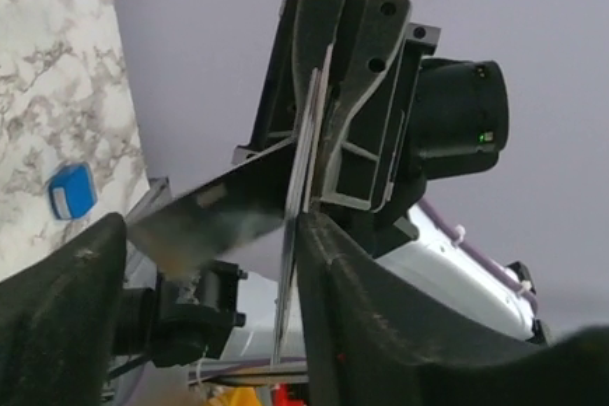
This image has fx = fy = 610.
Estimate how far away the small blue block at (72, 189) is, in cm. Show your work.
Actual size ≈ 4.7 cm
Endpoints: (68, 166), (77, 217)
Apparent size = √((77 − 68)² + (217 − 166)²) = 52 px
Distance = focal length × actual size / apparent size = 610 × 4.7 / 52 = 55.1 cm
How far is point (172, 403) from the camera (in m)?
0.81
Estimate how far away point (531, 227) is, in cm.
79.8
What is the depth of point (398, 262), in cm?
44.3
